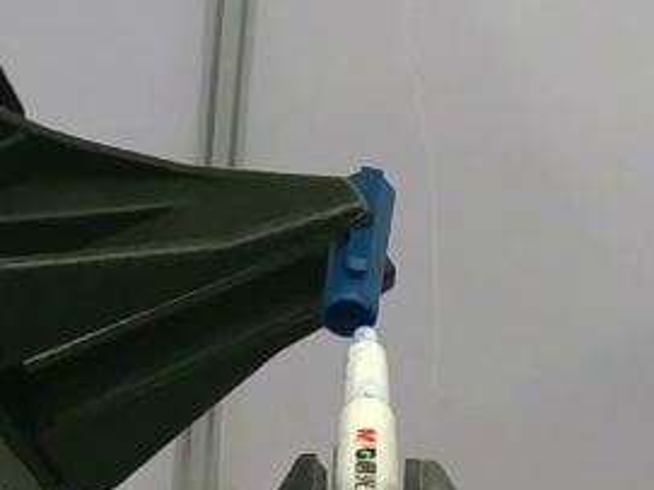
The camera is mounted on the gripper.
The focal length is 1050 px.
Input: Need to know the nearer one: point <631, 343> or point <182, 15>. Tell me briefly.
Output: In the depth comparison of point <631, 343> and point <182, 15>, the closer one is point <631, 343>.
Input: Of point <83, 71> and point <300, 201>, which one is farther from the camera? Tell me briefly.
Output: Ranking point <300, 201> and point <83, 71> by depth, the farther comes out as point <83, 71>.
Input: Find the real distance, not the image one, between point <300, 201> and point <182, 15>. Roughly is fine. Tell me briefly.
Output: The vector from point <300, 201> to point <182, 15> has a length of 73cm.
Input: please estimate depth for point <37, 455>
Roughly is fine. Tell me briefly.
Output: Measured from the camera, point <37, 455> is 21cm away.
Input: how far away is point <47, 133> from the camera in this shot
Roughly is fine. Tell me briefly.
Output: From the lens, point <47, 133> is about 24cm away.
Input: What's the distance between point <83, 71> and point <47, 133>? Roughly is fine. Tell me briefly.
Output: The Euclidean distance from point <83, 71> to point <47, 133> measures 60cm.
